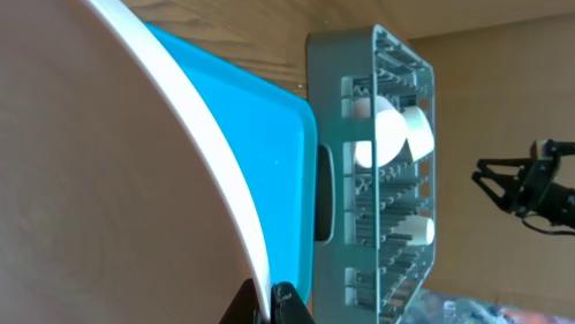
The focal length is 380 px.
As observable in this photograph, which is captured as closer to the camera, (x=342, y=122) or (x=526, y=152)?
(x=342, y=122)

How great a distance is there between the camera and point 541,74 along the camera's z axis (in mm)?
1019

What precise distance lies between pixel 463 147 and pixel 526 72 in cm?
25.0

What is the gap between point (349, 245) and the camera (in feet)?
1.855

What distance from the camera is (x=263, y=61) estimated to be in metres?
0.468

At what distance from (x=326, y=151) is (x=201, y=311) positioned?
0.472 metres

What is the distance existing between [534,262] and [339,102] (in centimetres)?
82.1

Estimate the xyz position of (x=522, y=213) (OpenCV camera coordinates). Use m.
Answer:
(0.379, 0.084, 0.619)

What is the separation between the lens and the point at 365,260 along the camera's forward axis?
55.6 centimetres

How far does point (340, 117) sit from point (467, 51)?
753 mm

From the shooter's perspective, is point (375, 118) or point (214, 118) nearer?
point (214, 118)

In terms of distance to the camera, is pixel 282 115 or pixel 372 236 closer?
pixel 282 115

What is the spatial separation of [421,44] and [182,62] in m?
1.010

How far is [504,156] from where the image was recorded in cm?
105.8

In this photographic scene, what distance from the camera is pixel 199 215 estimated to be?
9.8 centimetres

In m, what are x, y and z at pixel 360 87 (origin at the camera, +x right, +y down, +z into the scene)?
(0.103, -0.107, 0.544)

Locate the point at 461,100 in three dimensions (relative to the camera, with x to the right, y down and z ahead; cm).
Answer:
(50.6, -17.8, 111.5)

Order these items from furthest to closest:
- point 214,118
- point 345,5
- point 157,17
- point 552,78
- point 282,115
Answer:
point 552,78
point 345,5
point 282,115
point 214,118
point 157,17

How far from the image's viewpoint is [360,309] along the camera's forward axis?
1.850ft

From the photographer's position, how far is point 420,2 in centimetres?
90.3

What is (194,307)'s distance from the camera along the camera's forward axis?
0.110m

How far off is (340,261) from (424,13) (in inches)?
27.86

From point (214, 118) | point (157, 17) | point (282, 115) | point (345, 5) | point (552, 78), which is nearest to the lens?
point (157, 17)
